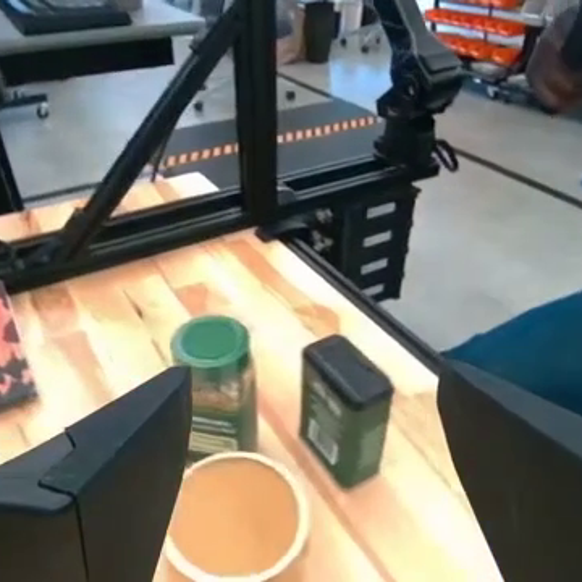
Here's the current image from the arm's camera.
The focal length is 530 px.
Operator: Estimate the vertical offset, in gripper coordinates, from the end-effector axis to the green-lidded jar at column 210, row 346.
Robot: 70 millimetres down
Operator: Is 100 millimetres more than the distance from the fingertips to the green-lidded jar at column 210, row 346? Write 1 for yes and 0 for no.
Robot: 0
